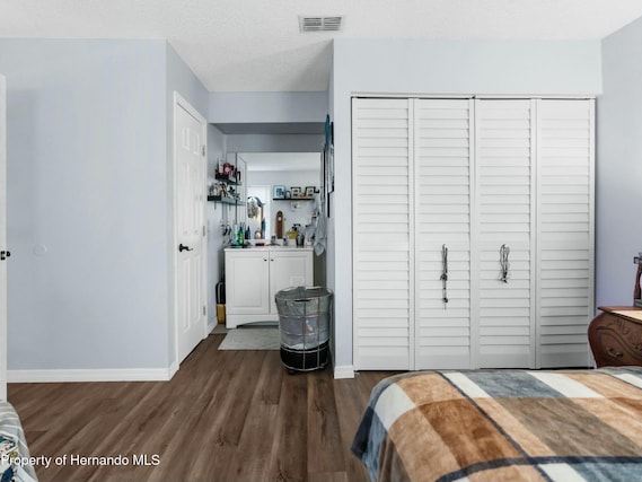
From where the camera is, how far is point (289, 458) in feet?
6.01

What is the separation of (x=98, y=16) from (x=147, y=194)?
118cm

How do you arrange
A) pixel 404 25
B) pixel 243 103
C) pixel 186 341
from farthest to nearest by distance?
pixel 243 103 → pixel 186 341 → pixel 404 25

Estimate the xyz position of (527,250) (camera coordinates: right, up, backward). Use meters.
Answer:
(1.57, -0.07, -2.85)

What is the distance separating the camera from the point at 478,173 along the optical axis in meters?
2.81

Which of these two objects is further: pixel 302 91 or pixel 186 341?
pixel 302 91

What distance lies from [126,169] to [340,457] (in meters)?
2.37

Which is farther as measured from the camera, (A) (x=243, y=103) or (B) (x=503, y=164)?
(A) (x=243, y=103)

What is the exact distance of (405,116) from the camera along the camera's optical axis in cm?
278

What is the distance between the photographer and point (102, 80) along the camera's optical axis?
270 centimetres

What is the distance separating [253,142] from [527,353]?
3.59 metres

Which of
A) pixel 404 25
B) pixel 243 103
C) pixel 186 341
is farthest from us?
pixel 243 103

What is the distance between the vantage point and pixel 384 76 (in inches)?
108

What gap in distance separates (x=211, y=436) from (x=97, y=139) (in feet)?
7.19

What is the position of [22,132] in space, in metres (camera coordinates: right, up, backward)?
(-2.17, 0.78, -2.67)

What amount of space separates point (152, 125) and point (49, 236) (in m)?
1.11

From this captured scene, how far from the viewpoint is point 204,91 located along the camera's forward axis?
3.73 meters

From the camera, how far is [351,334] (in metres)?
2.79

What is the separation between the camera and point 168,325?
2.80 m

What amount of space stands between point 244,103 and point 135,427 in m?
3.09

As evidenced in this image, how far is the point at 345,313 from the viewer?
2.79 metres

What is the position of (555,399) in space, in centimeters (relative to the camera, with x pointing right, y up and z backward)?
(65, -44, -104)

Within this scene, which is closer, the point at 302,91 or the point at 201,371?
the point at 201,371
